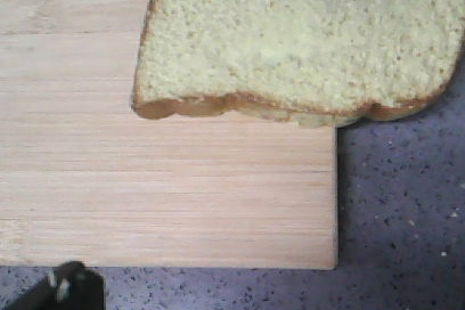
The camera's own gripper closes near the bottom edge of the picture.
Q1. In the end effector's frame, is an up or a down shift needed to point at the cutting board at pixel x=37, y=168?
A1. down

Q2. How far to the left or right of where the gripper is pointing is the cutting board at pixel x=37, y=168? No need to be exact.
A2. left 11 cm

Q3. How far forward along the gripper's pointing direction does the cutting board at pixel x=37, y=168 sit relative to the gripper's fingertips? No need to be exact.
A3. 14 cm

